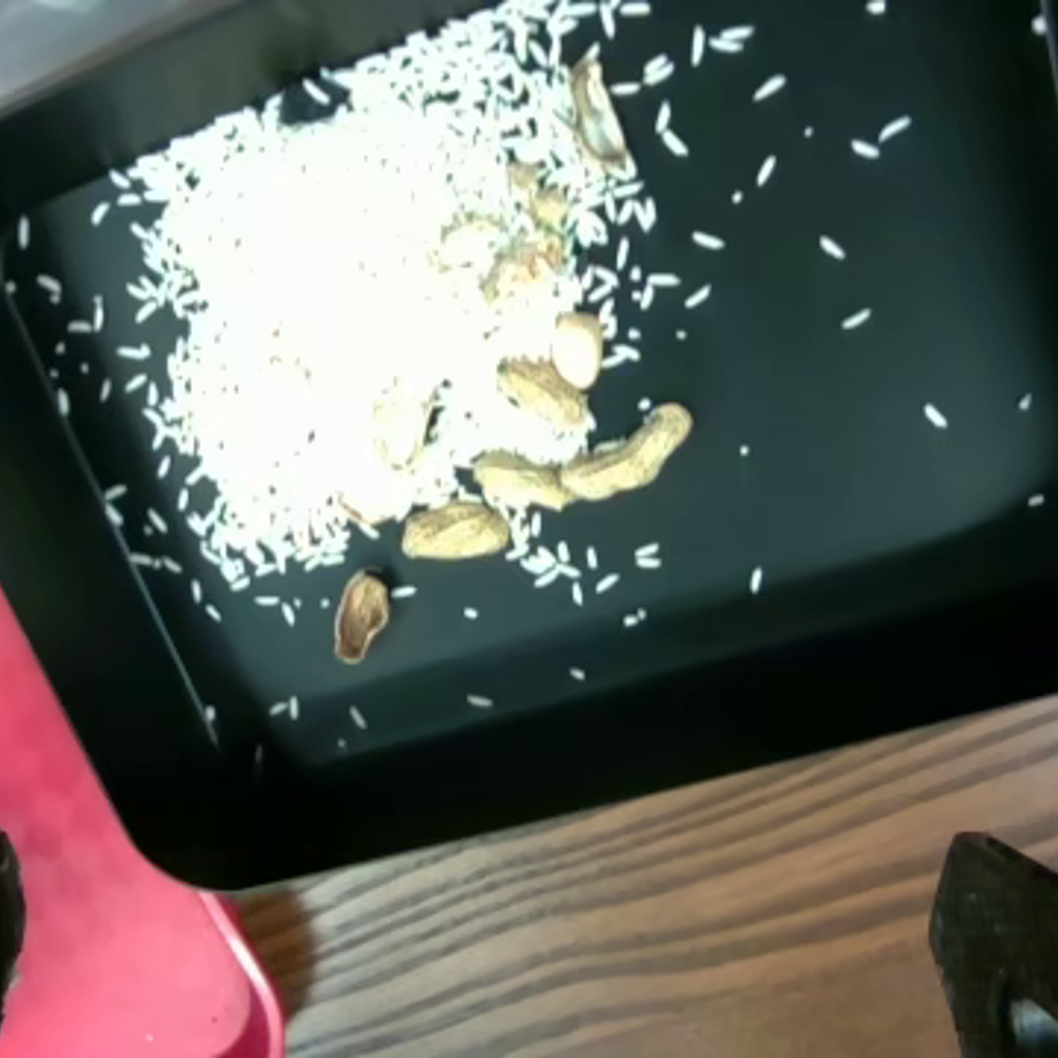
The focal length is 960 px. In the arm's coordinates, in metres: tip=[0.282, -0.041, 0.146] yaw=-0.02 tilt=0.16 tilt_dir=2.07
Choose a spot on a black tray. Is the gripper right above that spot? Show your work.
Black tray: at (1044, 224)
Where the gripper would land: (528, 497)
Offset right in the image ≈ 0.113 m
Offset up in the image ≈ 0.066 m
Image right, in the arm's axes = (cos(yaw), sin(yaw)) = (cos(-0.02), sin(-0.02)) = (1.000, -0.020)
Image up, in the arm's axes = (-sin(yaw), cos(yaw)) = (0.020, 1.000)
Move = offset right · image right + offset up · image up = 0.113 · (1.000, -0.020) + 0.066 · (0.020, 1.000) = (0.114, 0.064) m
New position = tip + move = (0.282, -0.041) + (0.114, 0.064) = (0.396, 0.023) m
Length of the move = √(0.114² + 0.064²) = 0.131 m
Lined up (within 0.02 m)? 0.131 ≥ 0.02, so no
